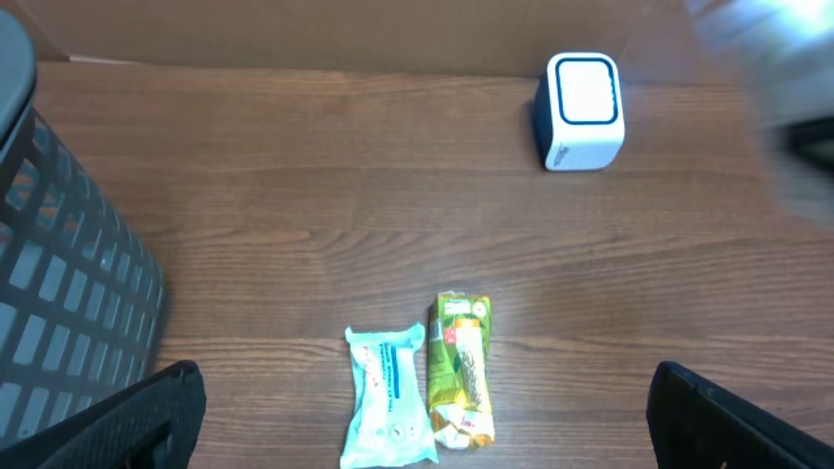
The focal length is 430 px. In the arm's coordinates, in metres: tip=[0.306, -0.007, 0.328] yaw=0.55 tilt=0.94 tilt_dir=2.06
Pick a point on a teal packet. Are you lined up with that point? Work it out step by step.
Teal packet: pixel (388, 442)
Going straight down, the gripper lands at: (388, 437)
Offset right in the picture: about 0.000 m
Offset up in the picture: about -0.004 m
Picture right, in the arm's axes = (cos(yaw), sin(yaw)) = (cos(0.55), sin(0.55)) = (0.853, 0.523)
Picture up, in the arm's axes = (-sin(yaw), cos(yaw)) = (-0.523, 0.853)
Move = offset right * picture right + offset up * picture up = 0.000 * (0.853, 0.523) + (-0.004) * (-0.523, 0.853) = (0.002, -0.003) m
Target = tip + move = (0.306, -0.007) + (0.002, -0.003) = (0.308, -0.010) m
Distance to move = sqrt(0.002^2 + (-0.003)^2) = 0.004 m
Lined up (within 0.02 m)? 0.004 < 0.02, so yes
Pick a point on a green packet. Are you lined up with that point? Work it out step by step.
Green packet: pixel (461, 312)
Going straight down, the gripper lands at: (388, 437)
Offset right in the picture: about 0.064 m
Offset up in the picture: about 0.107 m
Picture right, in the arm's axes = (cos(yaw), sin(yaw)) = (cos(0.55), sin(0.55)) = (0.853, 0.523)
Picture up, in the arm's axes = (-sin(yaw), cos(yaw)) = (-0.523, 0.853)
Move = offset right * picture right + offset up * picture up = 0.064 * (0.853, 0.523) + 0.107 * (-0.523, 0.853) = (-0.001, 0.125) m
Target = tip + move = (0.306, -0.007) + (-0.001, 0.125) = (0.305, 0.118) m
Distance to move = sqrt((-0.001)^2 + 0.125^2) = 0.125 m
Lined up (within 0.02 m)? 0.125 >= 0.02, so no
